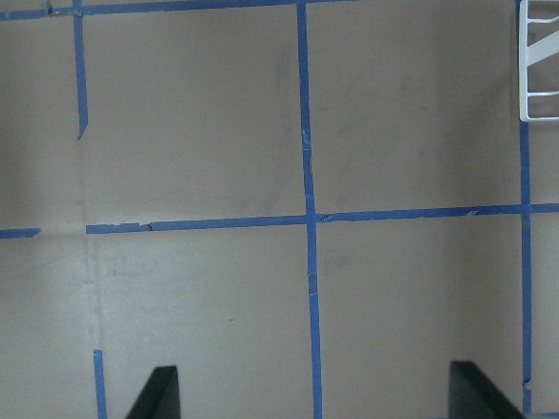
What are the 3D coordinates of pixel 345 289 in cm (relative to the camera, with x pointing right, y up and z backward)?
(7.4, -9.0, -49.7)

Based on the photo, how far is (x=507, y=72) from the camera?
485 millimetres

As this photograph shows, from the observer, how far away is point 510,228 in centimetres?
49.3

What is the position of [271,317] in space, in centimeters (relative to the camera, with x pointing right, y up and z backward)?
(-0.9, -12.2, -49.9)

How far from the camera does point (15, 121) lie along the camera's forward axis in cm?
48.9

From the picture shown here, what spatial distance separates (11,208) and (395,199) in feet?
1.399

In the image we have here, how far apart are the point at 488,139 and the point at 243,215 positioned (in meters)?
0.282

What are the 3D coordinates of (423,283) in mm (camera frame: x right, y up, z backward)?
(161, -83, -496)

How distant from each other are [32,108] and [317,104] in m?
0.313

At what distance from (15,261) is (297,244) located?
317 millimetres

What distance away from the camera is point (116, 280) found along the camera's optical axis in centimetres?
49.7

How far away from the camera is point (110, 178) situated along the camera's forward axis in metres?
0.492

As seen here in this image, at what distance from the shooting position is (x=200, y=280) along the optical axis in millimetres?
497

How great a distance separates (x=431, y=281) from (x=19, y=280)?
0.462m

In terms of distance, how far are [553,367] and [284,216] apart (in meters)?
0.351

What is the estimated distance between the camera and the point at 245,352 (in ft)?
1.643

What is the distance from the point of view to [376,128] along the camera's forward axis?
0.489 meters

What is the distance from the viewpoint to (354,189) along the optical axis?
492 mm
